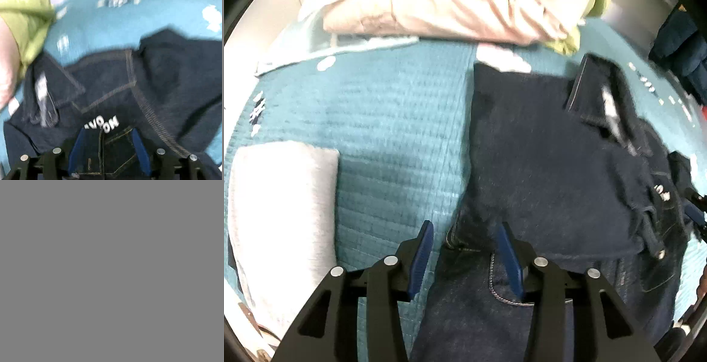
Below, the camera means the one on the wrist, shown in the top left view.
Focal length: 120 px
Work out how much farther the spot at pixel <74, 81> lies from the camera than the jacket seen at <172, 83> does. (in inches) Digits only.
3.4
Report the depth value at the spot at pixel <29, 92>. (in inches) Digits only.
9.7
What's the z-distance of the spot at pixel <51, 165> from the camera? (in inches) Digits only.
2.2
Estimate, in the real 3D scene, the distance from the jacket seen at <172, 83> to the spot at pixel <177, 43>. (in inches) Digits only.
2.9
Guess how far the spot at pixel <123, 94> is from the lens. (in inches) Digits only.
6.8
